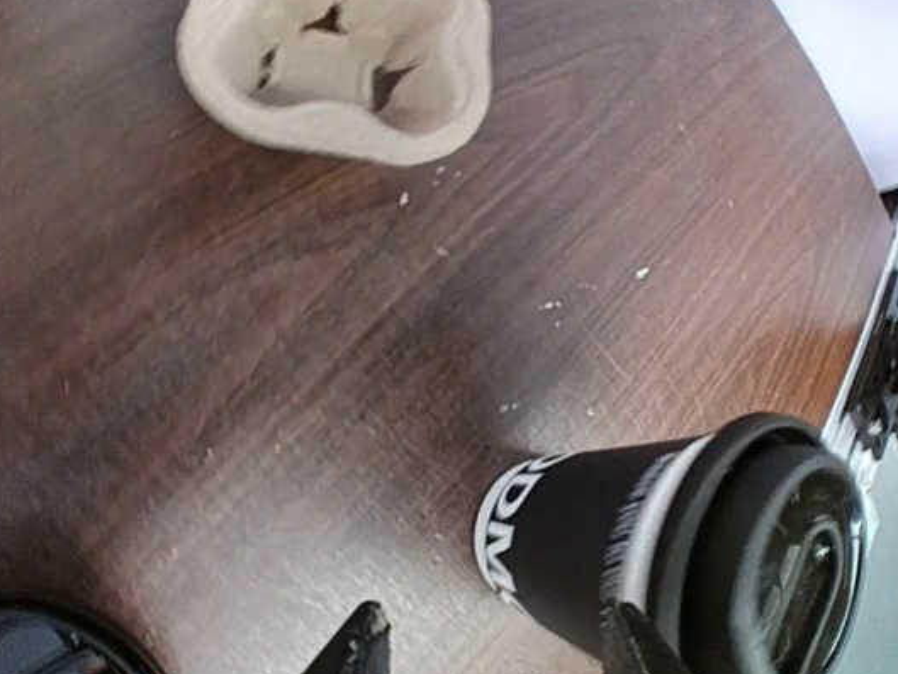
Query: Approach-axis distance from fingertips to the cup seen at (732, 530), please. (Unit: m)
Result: ~0.022 metres
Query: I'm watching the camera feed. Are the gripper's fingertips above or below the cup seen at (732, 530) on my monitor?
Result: Below
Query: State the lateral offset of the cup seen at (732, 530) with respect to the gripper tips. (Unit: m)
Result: Right by 0.051 metres
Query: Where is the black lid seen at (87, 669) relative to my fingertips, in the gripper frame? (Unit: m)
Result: Left by 0.126 metres; down by 0.059 metres; forward by 0.007 metres
